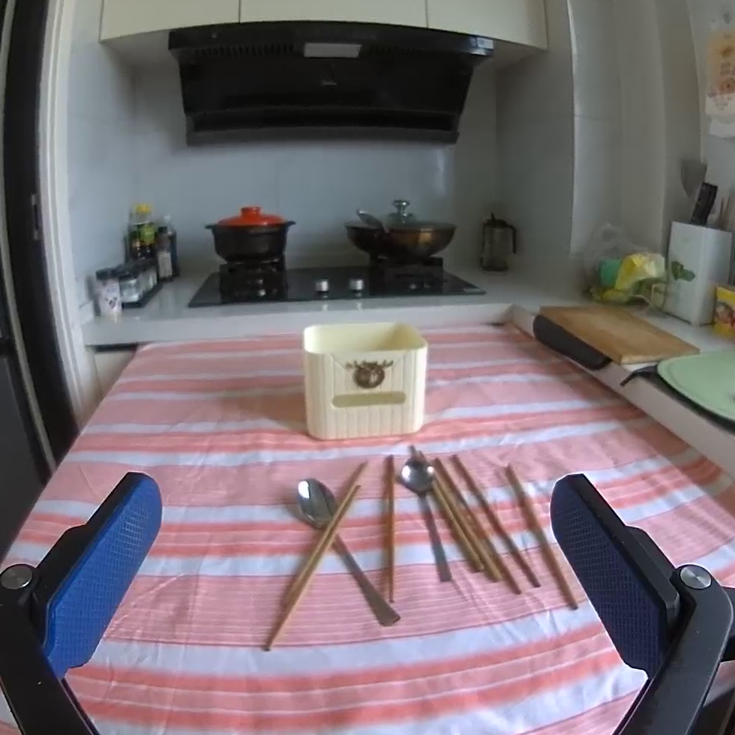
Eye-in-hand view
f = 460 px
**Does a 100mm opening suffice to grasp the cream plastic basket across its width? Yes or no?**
No.

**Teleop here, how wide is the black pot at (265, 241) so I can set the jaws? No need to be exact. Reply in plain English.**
The black pot at (265, 241): about 201mm.

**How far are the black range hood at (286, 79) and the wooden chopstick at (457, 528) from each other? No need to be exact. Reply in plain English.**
Best guess: 1264mm.

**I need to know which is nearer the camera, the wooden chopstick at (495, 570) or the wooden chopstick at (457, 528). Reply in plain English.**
The wooden chopstick at (495, 570) is closer to the camera.

